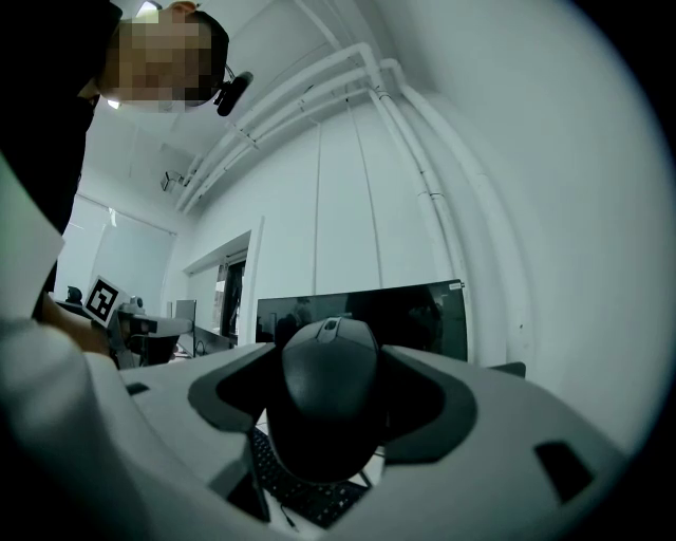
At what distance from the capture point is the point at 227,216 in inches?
56.67

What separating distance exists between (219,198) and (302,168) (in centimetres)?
158.2

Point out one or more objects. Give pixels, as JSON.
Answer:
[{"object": "mouse", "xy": [322, 386]}]

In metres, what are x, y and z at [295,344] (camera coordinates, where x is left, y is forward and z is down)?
(0.027, 0.106, 0.053)

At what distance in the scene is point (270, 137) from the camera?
123.4 centimetres

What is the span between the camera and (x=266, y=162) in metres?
1.348

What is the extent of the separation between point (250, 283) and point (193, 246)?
187.5 cm

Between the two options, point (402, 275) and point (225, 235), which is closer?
point (402, 275)

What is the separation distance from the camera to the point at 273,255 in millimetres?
917

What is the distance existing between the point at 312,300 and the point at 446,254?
41.0 centimetres

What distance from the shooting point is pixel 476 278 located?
0.407 m

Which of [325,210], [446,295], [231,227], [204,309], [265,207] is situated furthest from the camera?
[204,309]

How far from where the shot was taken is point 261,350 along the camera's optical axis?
96mm

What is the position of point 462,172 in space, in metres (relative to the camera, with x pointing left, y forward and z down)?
(-0.527, 0.486, -0.399)

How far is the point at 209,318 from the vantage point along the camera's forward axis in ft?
4.888

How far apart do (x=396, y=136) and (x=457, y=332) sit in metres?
0.837

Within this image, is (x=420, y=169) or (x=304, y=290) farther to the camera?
(x=304, y=290)

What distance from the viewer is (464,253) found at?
1.449 feet
